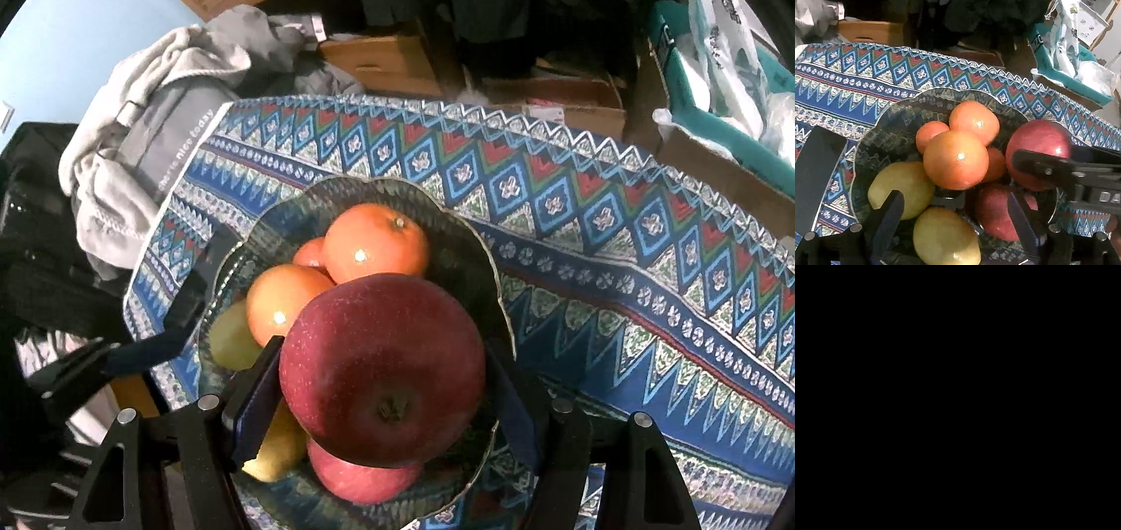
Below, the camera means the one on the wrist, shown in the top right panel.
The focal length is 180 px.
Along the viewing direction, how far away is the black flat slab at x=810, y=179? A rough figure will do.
17 cm from the camera.
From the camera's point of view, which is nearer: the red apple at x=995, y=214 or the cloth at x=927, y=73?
The closer one is the red apple.
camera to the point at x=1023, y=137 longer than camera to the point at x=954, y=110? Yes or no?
no
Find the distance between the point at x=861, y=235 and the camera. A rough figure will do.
Its depth is about 6 cm.
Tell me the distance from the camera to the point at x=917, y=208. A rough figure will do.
Estimated at 16 cm.
